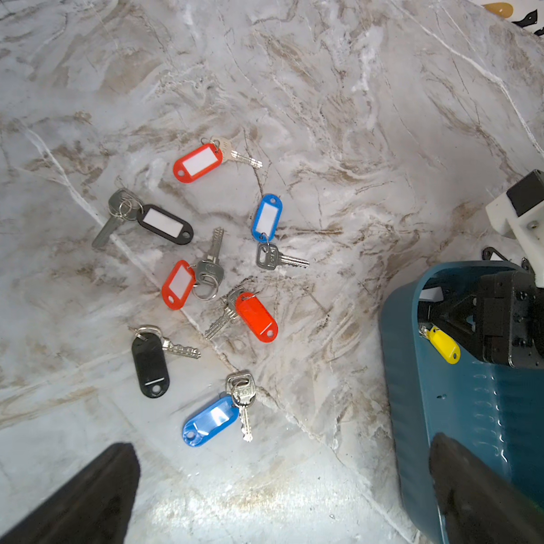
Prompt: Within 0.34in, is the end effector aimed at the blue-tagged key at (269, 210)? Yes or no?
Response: No.

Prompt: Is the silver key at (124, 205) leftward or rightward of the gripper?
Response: Left.

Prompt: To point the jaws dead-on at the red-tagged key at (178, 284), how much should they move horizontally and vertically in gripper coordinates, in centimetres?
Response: Left by 8.4cm; down by 2.2cm.

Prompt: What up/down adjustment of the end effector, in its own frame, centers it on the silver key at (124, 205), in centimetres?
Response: Up by 2.6cm.

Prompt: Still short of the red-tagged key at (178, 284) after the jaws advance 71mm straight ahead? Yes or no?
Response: Yes.

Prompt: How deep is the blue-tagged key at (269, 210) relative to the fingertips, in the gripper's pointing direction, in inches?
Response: About 9.1in.

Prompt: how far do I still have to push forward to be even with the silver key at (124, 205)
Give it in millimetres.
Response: About 195mm.

